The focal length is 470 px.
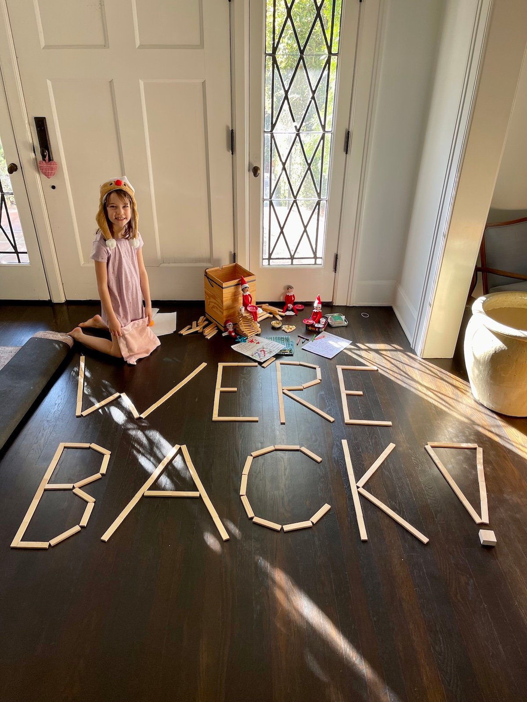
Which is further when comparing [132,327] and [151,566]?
[132,327]

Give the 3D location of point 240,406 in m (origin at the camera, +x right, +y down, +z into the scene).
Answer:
(-0.12, 0.31, 2.59)

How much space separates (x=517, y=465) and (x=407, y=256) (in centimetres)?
173

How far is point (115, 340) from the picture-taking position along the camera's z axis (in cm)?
297

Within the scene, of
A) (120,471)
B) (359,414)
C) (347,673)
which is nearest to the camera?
(347,673)

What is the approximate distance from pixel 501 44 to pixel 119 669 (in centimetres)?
304

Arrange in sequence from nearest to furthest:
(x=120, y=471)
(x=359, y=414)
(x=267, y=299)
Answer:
(x=120, y=471)
(x=359, y=414)
(x=267, y=299)

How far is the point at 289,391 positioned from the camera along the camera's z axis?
2723mm

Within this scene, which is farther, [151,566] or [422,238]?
[422,238]

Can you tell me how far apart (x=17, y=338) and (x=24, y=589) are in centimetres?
198

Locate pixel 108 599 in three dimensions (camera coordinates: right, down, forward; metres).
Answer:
(-0.55, 0.88, 1.66)

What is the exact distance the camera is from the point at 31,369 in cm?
271

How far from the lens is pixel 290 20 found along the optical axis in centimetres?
290

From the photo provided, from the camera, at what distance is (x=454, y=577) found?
175cm

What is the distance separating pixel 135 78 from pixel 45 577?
2.88 meters

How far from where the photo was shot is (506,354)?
2.39 metres

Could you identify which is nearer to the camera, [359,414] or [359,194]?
[359,414]

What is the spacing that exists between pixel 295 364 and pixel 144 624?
1735 millimetres

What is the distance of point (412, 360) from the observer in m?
3.07

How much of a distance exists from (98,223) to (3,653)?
2126 millimetres

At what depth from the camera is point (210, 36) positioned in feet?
9.57

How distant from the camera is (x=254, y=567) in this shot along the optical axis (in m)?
1.77

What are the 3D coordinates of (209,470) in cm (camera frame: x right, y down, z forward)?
(-25, 55, 218)
